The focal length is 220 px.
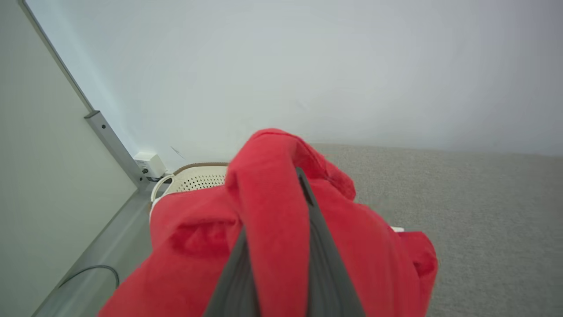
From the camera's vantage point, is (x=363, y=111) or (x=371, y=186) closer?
(x=371, y=186)

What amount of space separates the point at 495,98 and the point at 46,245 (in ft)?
3.381

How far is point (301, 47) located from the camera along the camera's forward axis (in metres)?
0.418

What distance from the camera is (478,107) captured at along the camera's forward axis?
0.387 metres

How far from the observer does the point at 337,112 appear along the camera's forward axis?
1.549 feet

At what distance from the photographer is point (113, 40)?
0.529 meters

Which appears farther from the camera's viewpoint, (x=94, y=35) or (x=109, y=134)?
(x=109, y=134)

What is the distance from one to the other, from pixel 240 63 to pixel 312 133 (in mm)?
226

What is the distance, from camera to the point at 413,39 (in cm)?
36.0

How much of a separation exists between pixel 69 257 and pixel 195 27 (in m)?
0.684

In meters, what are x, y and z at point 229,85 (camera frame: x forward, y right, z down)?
(0.509, -0.118, -0.155)

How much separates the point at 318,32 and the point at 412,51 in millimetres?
168

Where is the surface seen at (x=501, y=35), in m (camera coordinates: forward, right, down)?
(0.320, 0.352, -0.184)

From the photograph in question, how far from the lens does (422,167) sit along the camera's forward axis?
296 millimetres

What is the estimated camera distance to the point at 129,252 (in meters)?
0.634

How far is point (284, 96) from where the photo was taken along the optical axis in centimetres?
48.4

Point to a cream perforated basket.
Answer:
[197, 178]

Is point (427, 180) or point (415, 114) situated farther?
point (415, 114)
